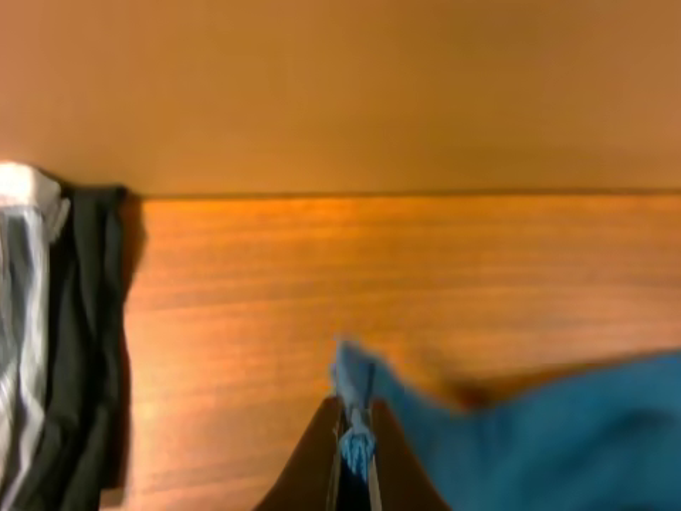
What depth does the camera see the surface at column 366, row 314 at?
16.1 inches.
How far is the black garment seen at column 88, row 327 from where the picture was taken?
14.3 inches.
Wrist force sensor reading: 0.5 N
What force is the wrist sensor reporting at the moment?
0.5 N
Answer this for the image: the surface at column 151, row 408 closer to the camera than the surface at column 212, row 54? Return a boolean.
False
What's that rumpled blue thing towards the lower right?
A piece of cloth
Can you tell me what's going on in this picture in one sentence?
A gripper is pinching a piece of blue cloth over a wood-grained surface, with dark and light-coloured fabric piled on the left.
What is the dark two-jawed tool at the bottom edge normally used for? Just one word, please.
Gripping
